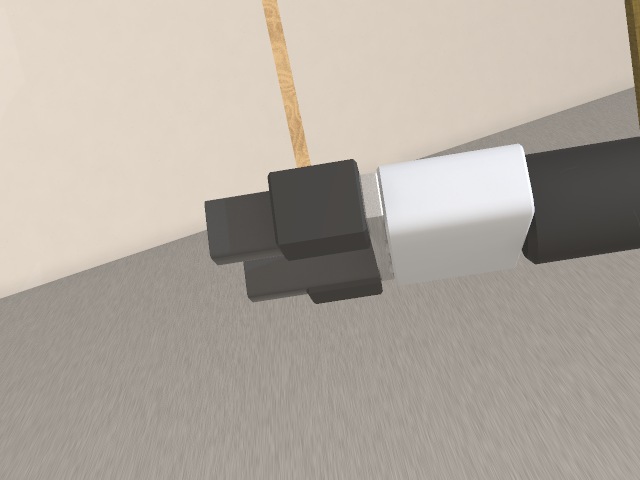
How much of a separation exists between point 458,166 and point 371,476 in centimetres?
135.4

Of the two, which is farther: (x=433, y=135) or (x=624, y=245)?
(x=433, y=135)

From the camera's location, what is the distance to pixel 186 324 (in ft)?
8.374

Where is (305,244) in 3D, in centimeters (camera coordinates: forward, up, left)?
(33.7, -0.1, 0.5)

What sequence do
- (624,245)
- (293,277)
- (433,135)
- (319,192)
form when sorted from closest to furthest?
(319,192) → (624,245) → (293,277) → (433,135)

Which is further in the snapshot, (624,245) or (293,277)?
(293,277)

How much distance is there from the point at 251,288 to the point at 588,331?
169.9cm

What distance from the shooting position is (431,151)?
392.5 cm

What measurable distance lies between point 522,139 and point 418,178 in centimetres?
360.9

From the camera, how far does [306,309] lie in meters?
2.479

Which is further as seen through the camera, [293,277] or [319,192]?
[293,277]

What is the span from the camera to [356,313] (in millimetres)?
2381

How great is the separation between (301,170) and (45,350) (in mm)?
2360

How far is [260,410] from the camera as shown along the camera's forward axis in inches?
77.37

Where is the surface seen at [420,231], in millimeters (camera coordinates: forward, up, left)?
(341, 3, -33)

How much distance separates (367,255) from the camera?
1.355ft

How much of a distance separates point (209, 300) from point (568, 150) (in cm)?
237.1

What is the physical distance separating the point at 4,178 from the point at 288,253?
293.1 cm

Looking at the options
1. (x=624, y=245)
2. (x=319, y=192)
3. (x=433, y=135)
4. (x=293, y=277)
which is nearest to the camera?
(x=319, y=192)

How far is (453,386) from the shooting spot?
1.895 m

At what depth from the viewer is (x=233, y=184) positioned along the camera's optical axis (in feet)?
11.523

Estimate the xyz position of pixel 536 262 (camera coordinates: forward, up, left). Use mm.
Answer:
(376, -8, -79)

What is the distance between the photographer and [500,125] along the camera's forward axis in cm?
408.4
